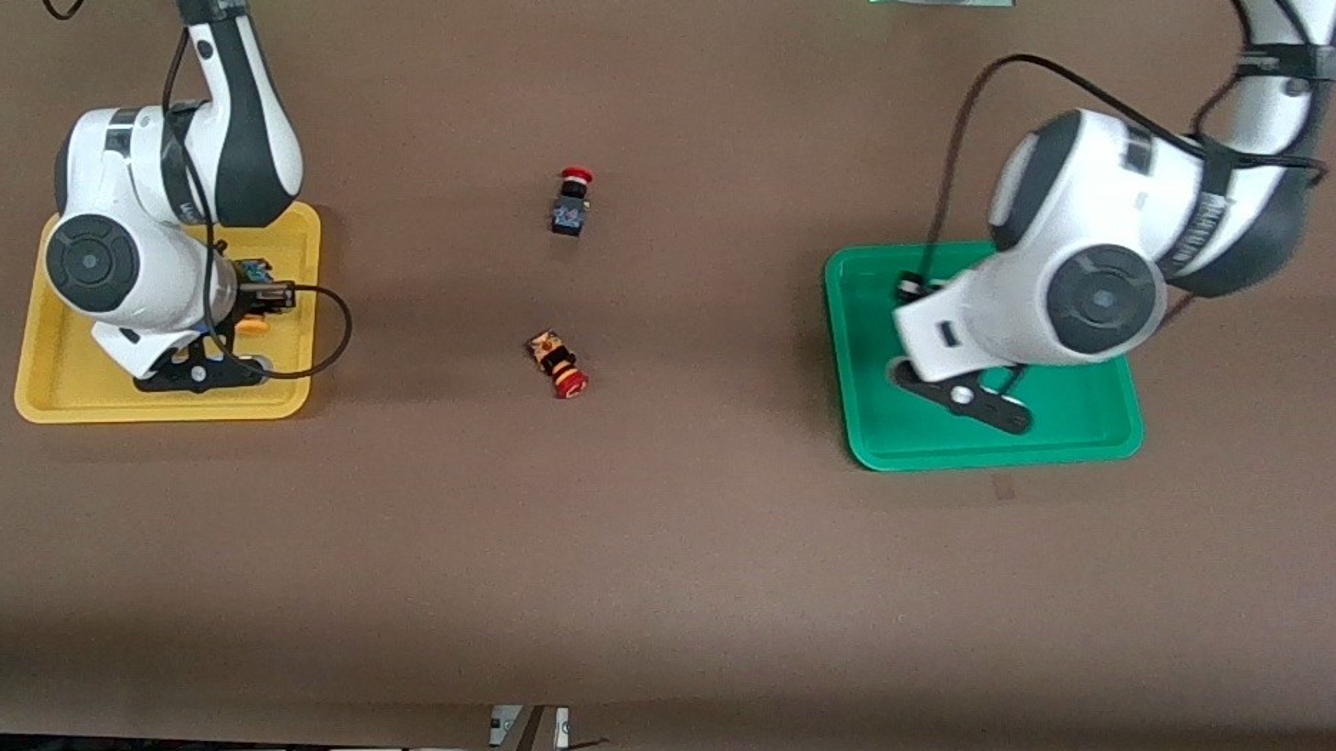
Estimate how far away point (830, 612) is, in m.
1.00
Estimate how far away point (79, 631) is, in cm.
99.0
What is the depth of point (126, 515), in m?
1.03
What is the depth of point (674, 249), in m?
1.13
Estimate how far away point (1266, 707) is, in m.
0.97
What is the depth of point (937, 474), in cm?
103.6
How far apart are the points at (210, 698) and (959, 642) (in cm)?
78.5
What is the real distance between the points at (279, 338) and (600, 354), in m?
0.37
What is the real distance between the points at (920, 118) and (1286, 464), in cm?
56.6
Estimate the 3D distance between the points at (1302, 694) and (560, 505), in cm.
79.7
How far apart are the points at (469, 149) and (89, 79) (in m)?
0.51
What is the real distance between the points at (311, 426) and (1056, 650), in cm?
84.1
